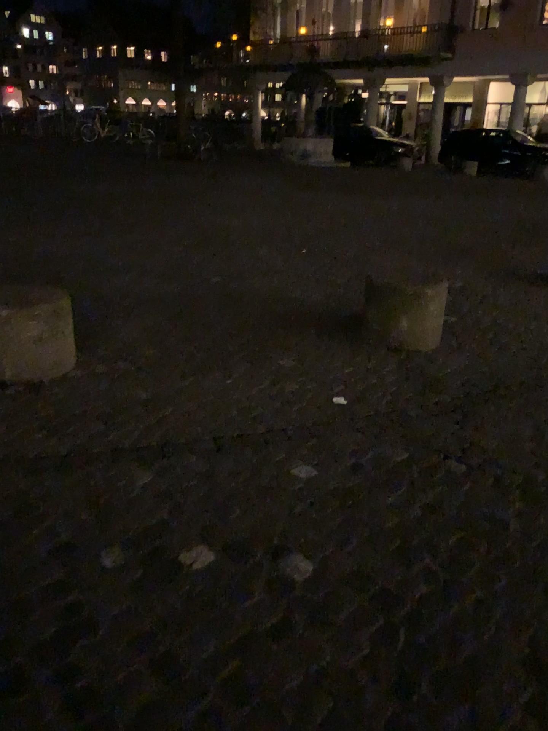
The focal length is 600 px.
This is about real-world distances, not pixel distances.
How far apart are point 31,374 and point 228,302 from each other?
164 cm

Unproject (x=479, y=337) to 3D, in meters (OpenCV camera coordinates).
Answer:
(1.32, -0.13, 3.85)

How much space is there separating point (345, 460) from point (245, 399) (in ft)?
2.26

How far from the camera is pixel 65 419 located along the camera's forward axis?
274cm

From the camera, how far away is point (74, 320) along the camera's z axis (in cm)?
394

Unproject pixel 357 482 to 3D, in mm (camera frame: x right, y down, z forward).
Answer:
(318, 474, 2291)

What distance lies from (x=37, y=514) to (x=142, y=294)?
2613 millimetres

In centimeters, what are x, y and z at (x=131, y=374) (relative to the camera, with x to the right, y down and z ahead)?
(-75, 9, 320)

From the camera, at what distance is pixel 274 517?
6.83 ft

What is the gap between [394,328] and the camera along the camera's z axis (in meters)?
3.58

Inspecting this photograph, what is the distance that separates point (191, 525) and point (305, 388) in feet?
4.02

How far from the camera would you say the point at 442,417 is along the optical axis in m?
2.87

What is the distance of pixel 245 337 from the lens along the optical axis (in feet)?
12.2

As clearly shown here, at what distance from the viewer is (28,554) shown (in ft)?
6.19

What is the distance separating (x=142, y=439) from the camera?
259 centimetres

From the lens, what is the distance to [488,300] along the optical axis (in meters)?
4.55

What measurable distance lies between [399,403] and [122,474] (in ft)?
4.58
